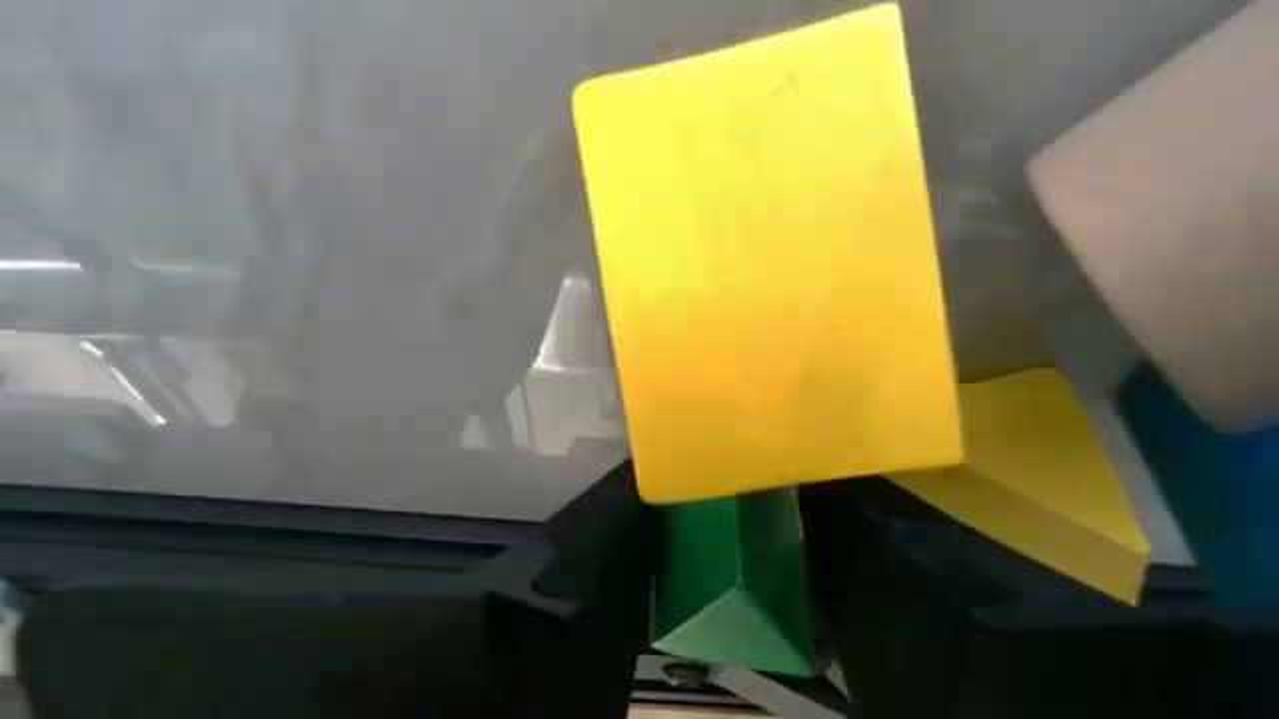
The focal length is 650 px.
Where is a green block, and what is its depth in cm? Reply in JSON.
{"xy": [734, 570], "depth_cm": 7.4}
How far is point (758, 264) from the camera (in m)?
0.061
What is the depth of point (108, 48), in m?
0.065
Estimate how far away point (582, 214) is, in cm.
7.9
